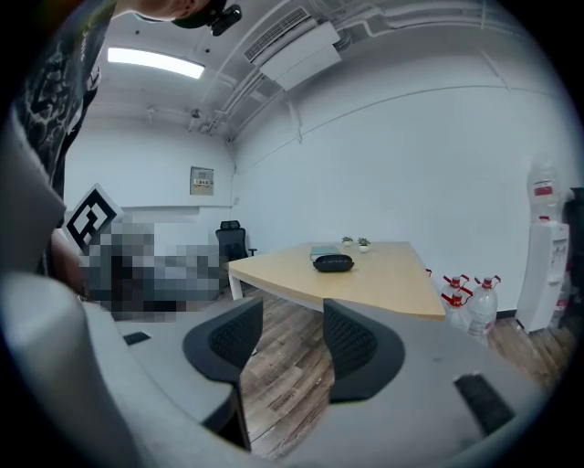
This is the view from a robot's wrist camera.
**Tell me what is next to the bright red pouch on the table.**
The pouch on the table is black, not red, and two small potted plants are near it.

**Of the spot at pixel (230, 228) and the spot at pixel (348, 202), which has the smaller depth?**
the spot at pixel (348, 202)

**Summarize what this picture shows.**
A wide-angle view past a gripper's two dark jaws shows a white-walled room with a light wooden table holding a black pouch and small plants, an office chair, a water dispenser with large bottles nearby, and part of a person at the left.

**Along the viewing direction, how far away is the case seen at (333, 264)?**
0.52 metres

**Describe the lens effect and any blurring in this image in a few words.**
Fisheye distortion, dark corners, pixelated patch at left

